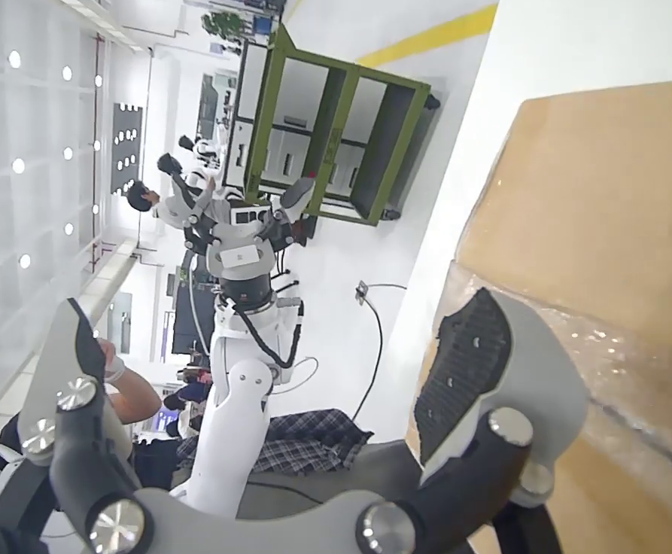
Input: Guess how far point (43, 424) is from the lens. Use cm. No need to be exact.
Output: 7 cm
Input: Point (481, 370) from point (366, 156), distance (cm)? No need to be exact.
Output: 184 cm
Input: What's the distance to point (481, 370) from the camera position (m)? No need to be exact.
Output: 0.08 m
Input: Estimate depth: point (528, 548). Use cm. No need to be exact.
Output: 7 cm
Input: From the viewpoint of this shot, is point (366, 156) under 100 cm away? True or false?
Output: False
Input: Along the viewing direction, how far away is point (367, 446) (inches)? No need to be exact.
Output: 33 in
